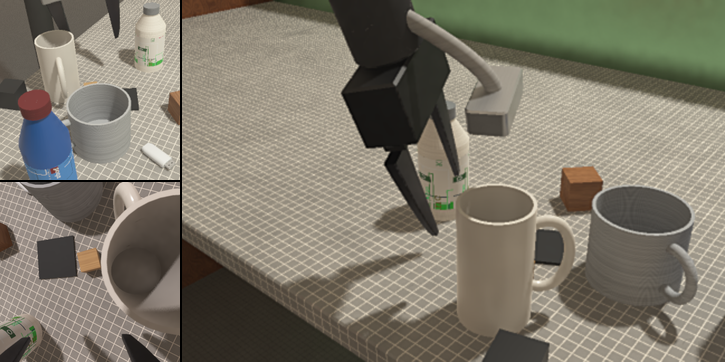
The distance separating the block at <89, 260> from the fingertips is 8.7 cm.
The distance separating the mug at <175, 259> from the fingertips is 11.6 cm.
The distance separating the tile at <56, 258> from the fingertips is 11.8 cm.
